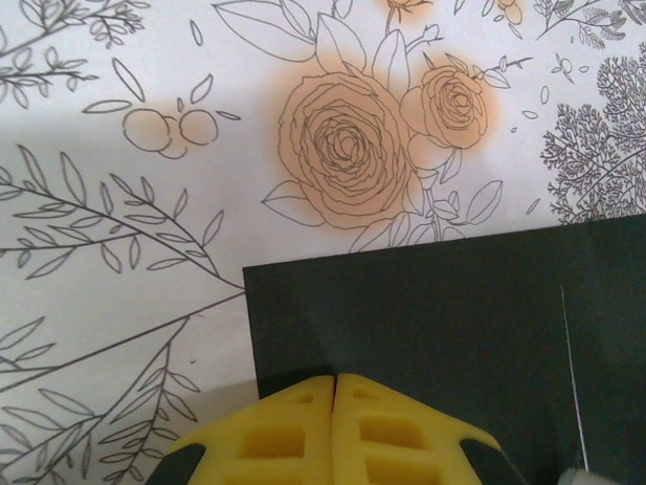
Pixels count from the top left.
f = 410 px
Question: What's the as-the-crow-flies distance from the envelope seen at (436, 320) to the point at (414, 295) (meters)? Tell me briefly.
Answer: 0.010m or so.

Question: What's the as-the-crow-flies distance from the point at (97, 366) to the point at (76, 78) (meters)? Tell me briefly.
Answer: 0.056m or so.

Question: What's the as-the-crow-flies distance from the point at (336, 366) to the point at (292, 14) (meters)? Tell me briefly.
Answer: 0.088m or so.

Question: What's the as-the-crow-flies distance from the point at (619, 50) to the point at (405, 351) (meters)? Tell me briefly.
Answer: 0.163m or so.

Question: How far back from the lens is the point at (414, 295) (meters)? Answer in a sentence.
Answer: It's 0.109m away.

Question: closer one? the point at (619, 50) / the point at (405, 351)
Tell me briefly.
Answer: Going with the point at (405, 351).

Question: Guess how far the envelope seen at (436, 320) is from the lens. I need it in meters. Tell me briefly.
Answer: Maybe 0.111m.

